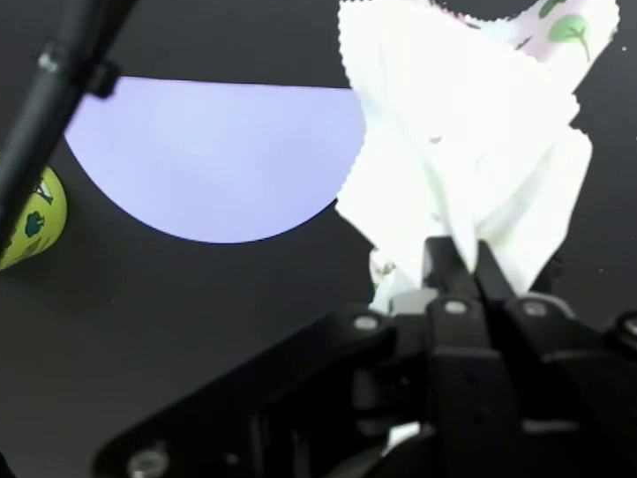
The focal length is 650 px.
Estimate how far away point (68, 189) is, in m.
0.51
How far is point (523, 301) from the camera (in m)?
0.13
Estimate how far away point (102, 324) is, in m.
0.53
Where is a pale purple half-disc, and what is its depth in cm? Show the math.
Position in the image: (220, 160)
Edge pixels: (208, 242), (217, 83)
Apparent span = √((217 − 208)² + (242 − 83)²) = 159 px
Physical span ≈ 12.1 cm
Distance from the camera = focal length × physical span / apparent span = 650 × 12.1 / 159 = 49.5 cm
